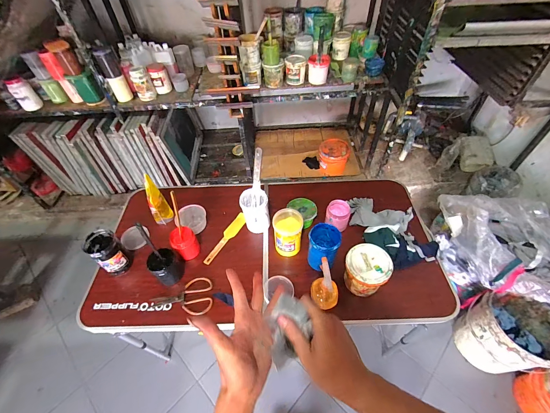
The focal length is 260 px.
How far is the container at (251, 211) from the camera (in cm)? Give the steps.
Opposite edges: (252, 188), (252, 233)
Actual size parallel to the image plane ≈ 16.7 cm
Size in the image = 233 − 188 = 45 px
Depth = focal length × actual size ÷ size in the image = 260 × 16.7 ÷ 45 = 96.5 cm
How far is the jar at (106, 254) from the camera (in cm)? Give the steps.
Opposite edges: (89, 234), (127, 269)
Actual size parallel to the image plane ≈ 17.7 cm
Size in the image = √((127 − 89)² + (269 − 234)²) = 52 px
Depth = focal length × actual size ÷ size in the image = 260 × 17.7 ÷ 52 = 88.5 cm
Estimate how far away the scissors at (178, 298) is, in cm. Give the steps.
Opposite edges: (155, 305), (209, 279)
Actual size parallel to the image plane ≈ 19.5 cm
Size in the image = √((209 − 155)² + (305 − 279)²) = 60 px
Depth = focal length × actual size ÷ size in the image = 260 × 19.5 ÷ 60 = 84.5 cm
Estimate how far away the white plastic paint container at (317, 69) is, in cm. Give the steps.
Opposite edges: (317, 54), (317, 85)
Actual size parallel to the image plane ≈ 18.7 cm
Size in the image = 85 − 54 = 31 px
Depth = focal length × actual size ÷ size in the image = 260 × 18.7 ÷ 31 = 156.8 cm
